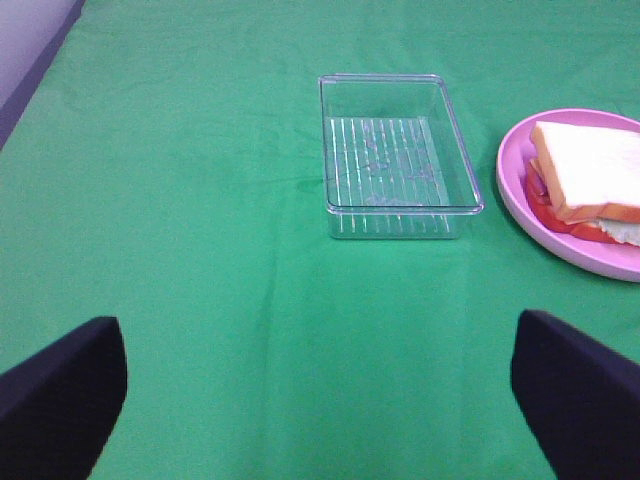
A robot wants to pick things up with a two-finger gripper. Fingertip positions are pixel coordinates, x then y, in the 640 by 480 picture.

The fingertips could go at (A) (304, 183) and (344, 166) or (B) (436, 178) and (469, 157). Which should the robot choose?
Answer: A

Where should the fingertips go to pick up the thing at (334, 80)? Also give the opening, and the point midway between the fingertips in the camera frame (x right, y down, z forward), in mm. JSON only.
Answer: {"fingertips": [[422, 153], [477, 158]], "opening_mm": 54, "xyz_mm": [133, -63, 500]}

